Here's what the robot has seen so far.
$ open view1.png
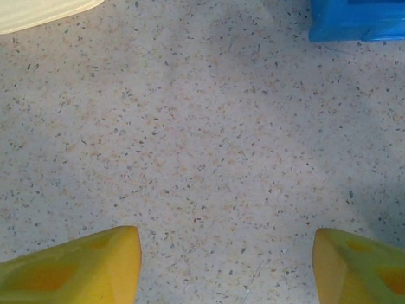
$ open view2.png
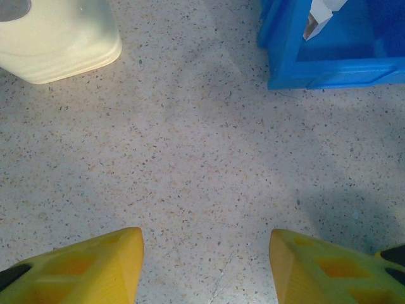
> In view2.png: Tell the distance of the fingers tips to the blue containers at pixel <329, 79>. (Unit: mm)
213 millimetres
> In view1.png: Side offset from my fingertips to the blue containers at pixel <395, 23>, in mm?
right 117 millimetres
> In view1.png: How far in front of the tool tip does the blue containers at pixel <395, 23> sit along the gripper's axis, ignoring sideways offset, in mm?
174 millimetres
